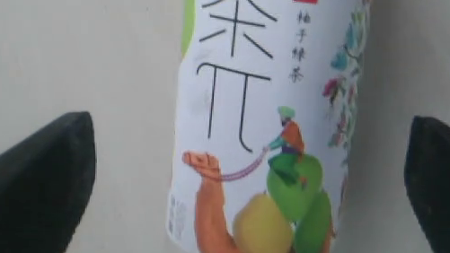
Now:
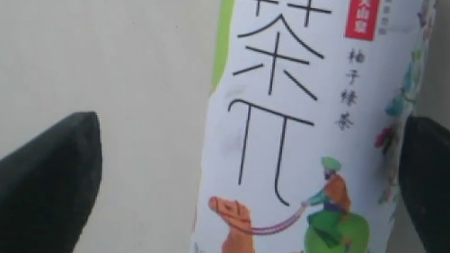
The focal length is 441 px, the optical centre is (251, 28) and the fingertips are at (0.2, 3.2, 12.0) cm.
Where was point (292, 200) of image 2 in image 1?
[254, 147]
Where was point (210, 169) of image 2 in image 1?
[182, 127]
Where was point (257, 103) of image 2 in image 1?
[221, 65]
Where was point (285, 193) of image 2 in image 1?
[248, 141]
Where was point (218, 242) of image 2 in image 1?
[192, 192]
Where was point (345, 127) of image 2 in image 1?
[297, 80]
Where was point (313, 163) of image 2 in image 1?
[272, 113]
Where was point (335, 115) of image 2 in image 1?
[288, 70]
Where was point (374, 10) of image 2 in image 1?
out of view
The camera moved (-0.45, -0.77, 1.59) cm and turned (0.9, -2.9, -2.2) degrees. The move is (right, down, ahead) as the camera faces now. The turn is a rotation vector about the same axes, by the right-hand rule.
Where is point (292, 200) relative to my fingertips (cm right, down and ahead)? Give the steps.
Match in image 1: (254, 147)
Lens distortion: small
Without the rotation = (254, 147) rotated by (-0.9, 2.9, 2.2) degrees = (272, 155)
Disparity in y = 155 − 200 = -45 px
Pixels from centre = 155 − 28 = 127 px
Depth = (focal length × move down − pixels from centre × move ahead) ÷ disparity = (441 × (-0.77) − 127 × 1.59) ÷ (-45) = (-339.57 − 201.93) ÷ (-45) = -541.5 ÷ (-45) = 12.0 cm
Right of the camera = (x − centre x) × depth ÷ focal length = (292 − 251) × 12.0 ÷ 441 = 1.1 cm
Down from the camera = (y − centre y) × depth ÷ focal length = (200 − 28) × 12.0 ÷ 441 = 4.7 cm
From the fingertips = (right, down, depth) − fingertips = (1.1, 4.7, 12.0) − (0.2, 3.2, 12.0) = (0.9, 1.5, 0.0) cm
If I closed now, would that point be between the fingertips? maybe
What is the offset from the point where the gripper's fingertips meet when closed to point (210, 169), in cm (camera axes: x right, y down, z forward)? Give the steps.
Match in image 1: (182, 127)
Lens distortion: small
Without the rotation = (182, 127) rotated by (-0.9, 2.9, 2.2) degrees = (201, 131)
Disparity in y = 131 − 169 = -38 px
Pixels from centre = 131 − 28 = 103 px
Depth = (focal length × move down − pixels from centre × move ahead) ÷ disparity = (441 × (-0.77) − 103 × 1.59) ÷ (-38) = (-339.57 − 163.77) ÷ (-38) = -503.34 ÷ (-38) = 13.2 cm
Right of the camera = (x − centre x) × depth ÷ focal length = (210 − 251) × 13.2 ÷ 441 = -1.2 cm
Down from the camera = (y − centre y) × depth ÷ focal length = (169 − 28) × 13.2 ÷ 441 = 4.2 cm
From the fingertips = (right, down, depth) − fingertips = (-1.2, 4.2, 13.2) − (0.2, 3.2, 12.0) = (-1.4, 1.0, 1.2) cm
If I closed now, would that point be between the fingertips? maybe
